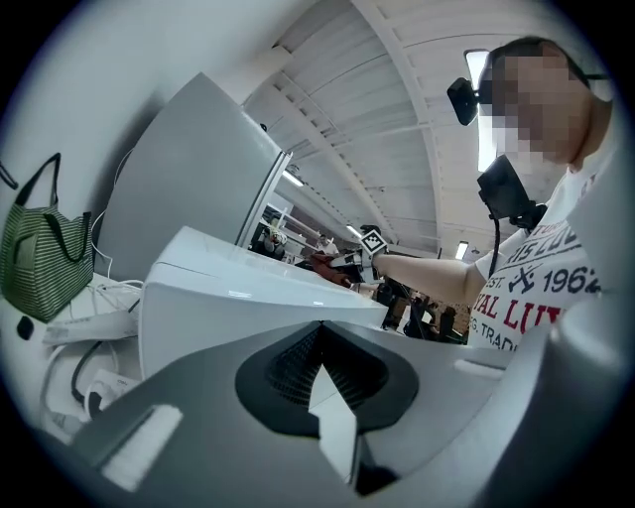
Check if the microwave at (239, 298) is closer to camera than the spot at (377, 206). yes
Check if the spot at (404, 184) is closer to camera than the spot at (409, 221). yes
Could you estimate how far the spot at (421, 245) is from the camera, in feet? Number only. 13.1
how far between the microwave at (239, 298) and the spot at (218, 331)
(in feet) Number only. 0.1
Estimate the camera's range to the spot at (218, 331). (in feet) Number only. 0.3
the spot at (278, 120) further from lens than the spot at (388, 195) no
